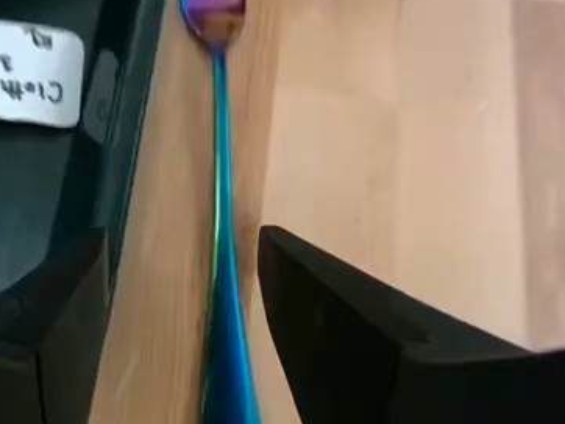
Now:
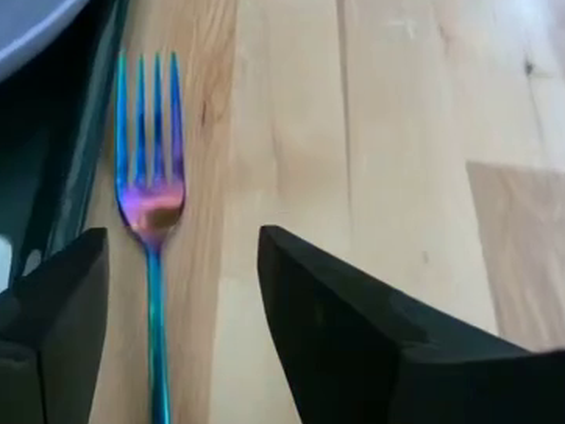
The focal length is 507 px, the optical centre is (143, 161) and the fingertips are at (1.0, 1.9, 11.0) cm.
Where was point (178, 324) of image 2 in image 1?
[239, 119]
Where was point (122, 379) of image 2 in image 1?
[191, 170]
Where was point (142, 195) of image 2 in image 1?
[205, 2]
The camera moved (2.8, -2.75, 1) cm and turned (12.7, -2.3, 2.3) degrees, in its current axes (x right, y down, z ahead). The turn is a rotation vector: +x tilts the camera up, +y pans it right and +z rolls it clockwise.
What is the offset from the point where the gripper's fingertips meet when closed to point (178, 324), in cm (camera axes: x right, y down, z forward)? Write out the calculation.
In image 1: (239, 119)
Lens distortion: small
Corrected for the turn = (239, 119) rotated by (-12.7, 2.3, -2.3) degrees = (261, 228)
Parallax in y = 228 - 324 = -96 px
Pixels from centre = 228 - 161 = 67 px
Depth = (focal length × move down - pixels from centre × move ahead) / parallax = (507 × (-2.75) - 67 × 1) / (-96) = (-1394.25 - 67) / (-96) = -1461.25 / (-96) = 15.2 cm
Right of the camera = (x - centre x) × depth / focal length = (178 - 143) × 15.2 / 507 = 1.0 cm
Down from the camera = (y - centre y) × depth / focal length = (324 - 161) × 15.2 / 507 = 4.9 cm
From the fingertips = (right, down, depth) - fingertips = (1.0, 4.9, 15.2) - (1.0, 1.9, 11.0) = (0.0, 3.0, 4.2) cm
If I closed now, would that point be between the fingertips? no
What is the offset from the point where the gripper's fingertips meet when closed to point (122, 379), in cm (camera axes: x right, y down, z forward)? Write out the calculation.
In image 1: (191, 170)
Lens distortion: small
Corrected for the turn = (191, 170) rotated by (-12.7, 2.3, -2.3) degrees = (216, 283)
Parallax in y = 283 - 379 = -96 px
Pixels from centre = 283 - 161 = 122 px
Depth = (focal length × move down - pixels from centre × move ahead) / parallax = (507 × (-2.75) - 122 × 1) / (-96) = (-1394.25 - 122) / (-96) = -1516.25 / (-96) = 15.8 cm
Right of the camera = (x - centre x) × depth / focal length = (122 - 143) × 15.8 / 507 = -0.7 cm
Down from the camera = (y - centre y) × depth / focal length = (379 - 161) × 15.8 / 507 = 6.8 cm
From the fingertips = (right, down, depth) - fingertips = (-0.7, 6.8, 15.8) - (1.0, 1.9, 11.0) = (-1.7, 4.9, 4.8) cm
If I closed now, would that point be between the fingertips? no
